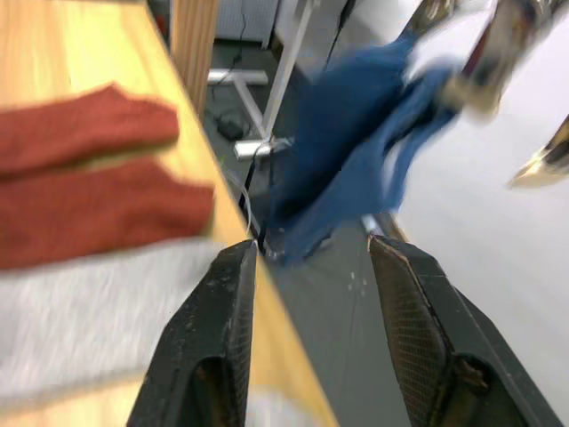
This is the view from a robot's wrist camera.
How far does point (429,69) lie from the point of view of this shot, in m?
I'd say 0.139 metres.
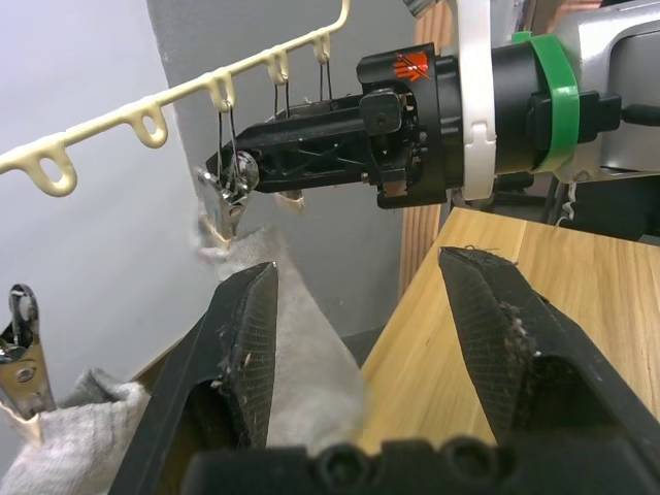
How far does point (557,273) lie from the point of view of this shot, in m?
I'd say 0.478 metres.
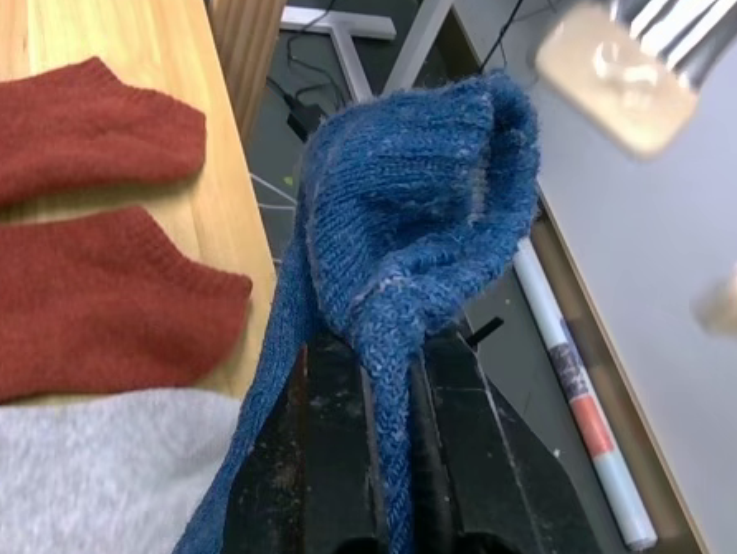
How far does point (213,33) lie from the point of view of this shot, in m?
I'd say 0.392 metres.
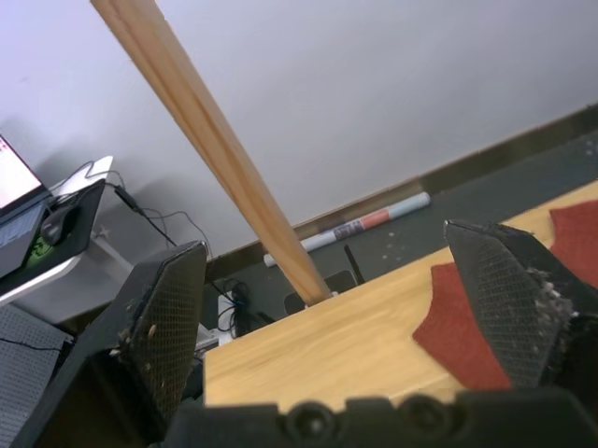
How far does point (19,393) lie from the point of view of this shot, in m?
I'd say 1.149 metres.
